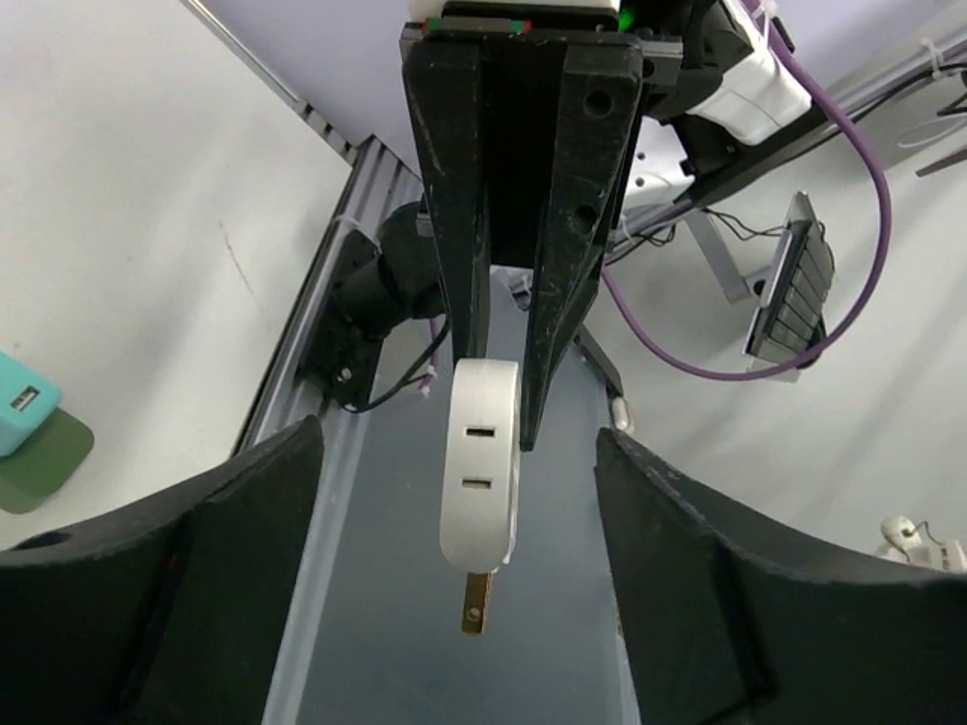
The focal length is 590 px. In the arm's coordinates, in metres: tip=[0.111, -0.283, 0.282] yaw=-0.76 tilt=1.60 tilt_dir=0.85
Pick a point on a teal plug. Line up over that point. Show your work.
Teal plug: pixel (27, 399)
Going straight down, the gripper lands at: (458, 436)
Error right in the picture ≈ -0.070 m
Error up in the picture ≈ 0.070 m
Picture right, in the arm's axes = (cos(yaw), sin(yaw)) = (cos(-0.76), sin(-0.76)) = (0.725, -0.689)
Picture up, in the arm's axes = (-sin(yaw), cos(yaw)) = (0.689, 0.725)
Move = error right · picture right + error up · picture up = -0.070 · (0.725, -0.689) + 0.070 · (0.689, 0.725) = (-0.003, 0.099) m
Goal = tip + move = (0.111, -0.283) + (-0.003, 0.099) = (0.108, -0.184) m
Length of the move = √((-0.003)² + 0.099²) = 0.099 m
Lined up to begin with (within 0.02 m)? 0.099 ≥ 0.02, so no
